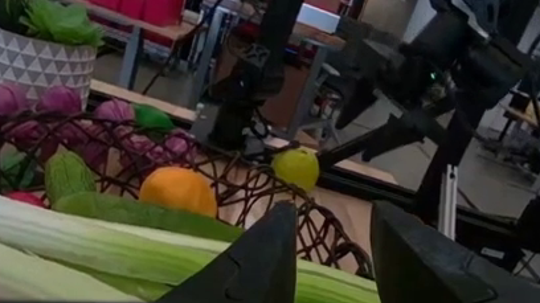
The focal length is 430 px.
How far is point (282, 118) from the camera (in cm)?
271.7
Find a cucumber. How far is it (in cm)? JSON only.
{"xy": [69, 179], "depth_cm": 31.3}
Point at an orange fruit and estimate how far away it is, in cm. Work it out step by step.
Position in the image: (175, 187)
Endpoints: (144, 180), (214, 196)
Apparent size = sqrt((214 - 144)^2 + (196 - 180)^2) = 72 px
Physical size: about 5.8 cm
Distance from the camera = focal length * physical size / apparent size = 430 * 5.8 / 72 = 34.6 cm
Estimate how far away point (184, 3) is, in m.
2.281
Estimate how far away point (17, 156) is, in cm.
34.9
